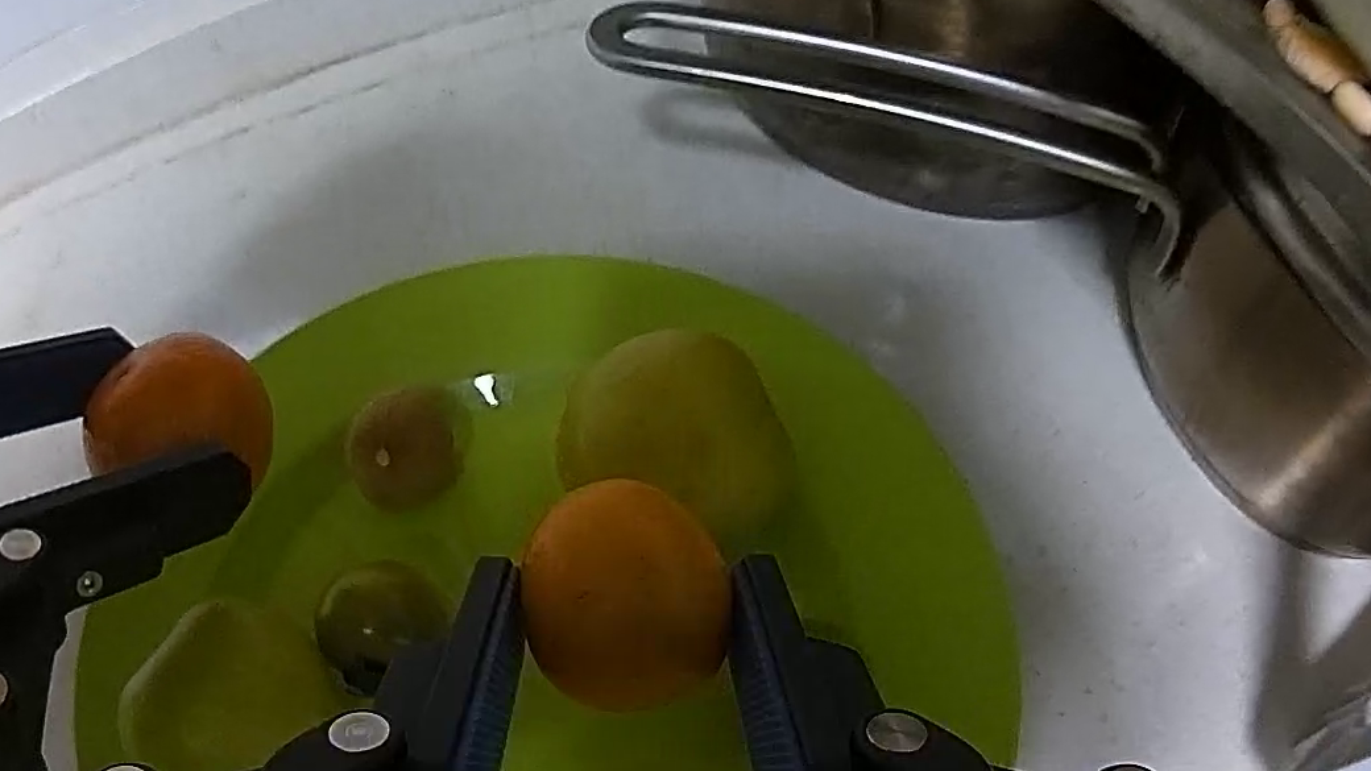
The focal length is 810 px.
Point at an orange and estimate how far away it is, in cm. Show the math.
Pixel: (624, 585)
Edge pixels: (608, 480), (641, 709)
Size in the image = √((641 − 608)² + (709 − 480)²) = 231 px
Real size ≈ 3.4 cm
Distance from the camera = focal length × real size / size in the image = 810 × 3.4 / 231 = 11.9 cm
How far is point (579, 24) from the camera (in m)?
0.339
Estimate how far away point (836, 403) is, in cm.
19.3
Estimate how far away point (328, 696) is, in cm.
14.4
